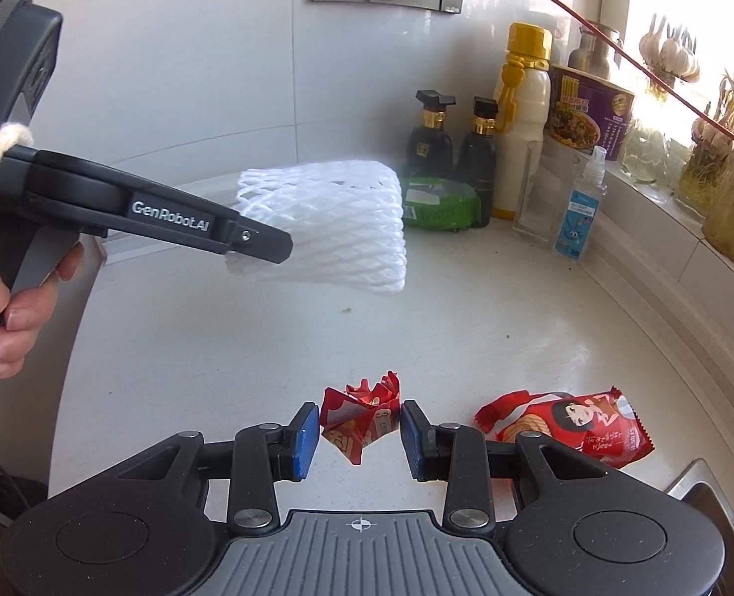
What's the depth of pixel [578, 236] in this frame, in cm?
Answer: The camera is 36.1 centimetres from pixel [578, 236].
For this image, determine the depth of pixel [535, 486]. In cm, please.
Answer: Pixel [535, 486] sits about 6.4 centimetres away.
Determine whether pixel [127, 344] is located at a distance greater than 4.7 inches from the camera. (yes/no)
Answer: yes
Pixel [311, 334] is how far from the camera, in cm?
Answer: 28.8 centimetres or so.
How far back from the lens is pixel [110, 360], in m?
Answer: That's 0.255 metres.
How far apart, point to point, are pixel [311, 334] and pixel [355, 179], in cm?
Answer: About 13.1 centimetres apart.
